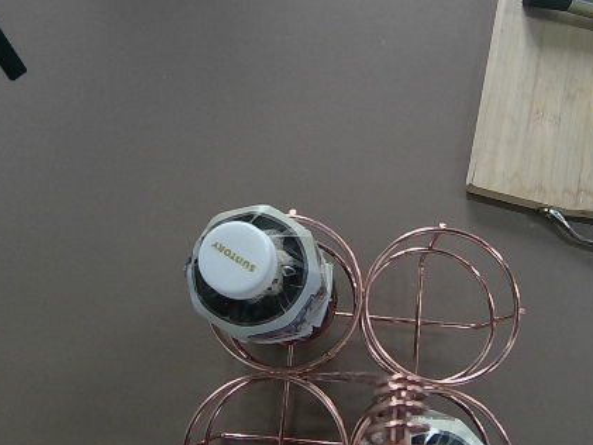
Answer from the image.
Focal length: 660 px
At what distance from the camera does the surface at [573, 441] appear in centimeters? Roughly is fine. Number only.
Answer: 46
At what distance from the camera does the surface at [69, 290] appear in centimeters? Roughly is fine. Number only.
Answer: 48
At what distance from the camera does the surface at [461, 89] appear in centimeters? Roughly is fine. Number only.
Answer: 53
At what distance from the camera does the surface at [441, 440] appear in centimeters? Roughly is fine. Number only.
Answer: 33
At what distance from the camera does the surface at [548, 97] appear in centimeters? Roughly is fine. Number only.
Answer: 51
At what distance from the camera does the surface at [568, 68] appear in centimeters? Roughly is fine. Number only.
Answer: 52
